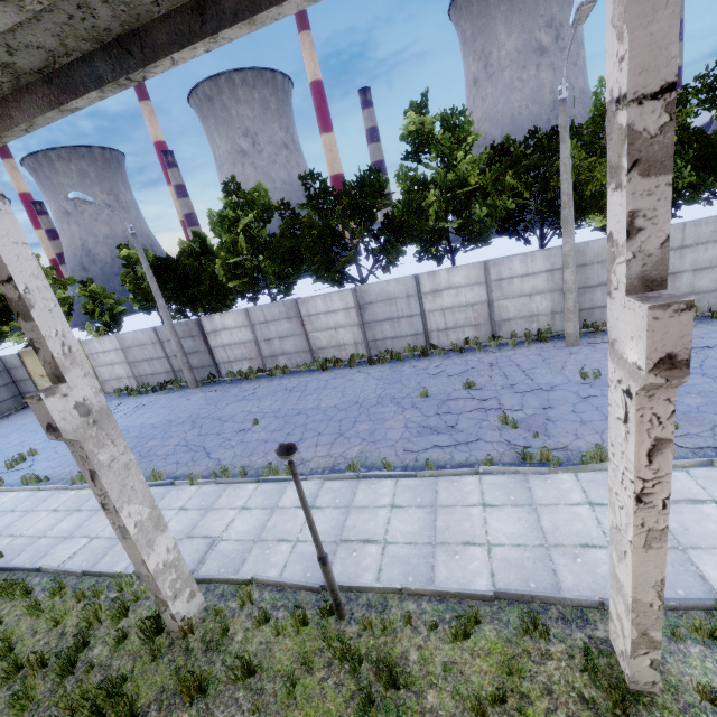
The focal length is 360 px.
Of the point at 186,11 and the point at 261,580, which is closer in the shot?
the point at 186,11

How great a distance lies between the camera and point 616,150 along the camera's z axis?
2893 millimetres

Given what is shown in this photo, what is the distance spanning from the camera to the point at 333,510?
852 cm

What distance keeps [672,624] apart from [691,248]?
14386 millimetres

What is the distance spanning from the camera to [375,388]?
14.7 meters

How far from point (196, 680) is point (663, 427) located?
711 cm

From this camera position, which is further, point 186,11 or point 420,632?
point 420,632

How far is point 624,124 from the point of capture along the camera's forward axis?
2719 mm

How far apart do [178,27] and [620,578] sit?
23.7ft

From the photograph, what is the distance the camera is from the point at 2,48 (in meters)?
3.12

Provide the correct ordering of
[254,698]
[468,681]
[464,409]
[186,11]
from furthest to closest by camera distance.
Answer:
[464,409] → [254,698] → [468,681] → [186,11]

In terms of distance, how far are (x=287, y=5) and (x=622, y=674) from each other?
26.5 feet

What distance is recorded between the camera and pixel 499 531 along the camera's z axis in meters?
6.93

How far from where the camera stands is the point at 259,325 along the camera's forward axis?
1917 centimetres

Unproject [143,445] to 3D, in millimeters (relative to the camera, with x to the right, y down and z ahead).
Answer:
(-8701, 3521, 14539)

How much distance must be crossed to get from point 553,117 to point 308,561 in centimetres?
8274

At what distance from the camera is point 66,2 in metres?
2.81

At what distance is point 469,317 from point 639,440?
541 inches

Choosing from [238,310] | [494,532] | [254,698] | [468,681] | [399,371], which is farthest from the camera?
[238,310]

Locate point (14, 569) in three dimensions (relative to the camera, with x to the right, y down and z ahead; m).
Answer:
(-8.63, 5.29, 8.98)

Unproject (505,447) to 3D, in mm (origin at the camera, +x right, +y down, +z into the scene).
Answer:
(3811, 2304, 9273)

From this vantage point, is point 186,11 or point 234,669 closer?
point 186,11

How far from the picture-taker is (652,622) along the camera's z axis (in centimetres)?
397
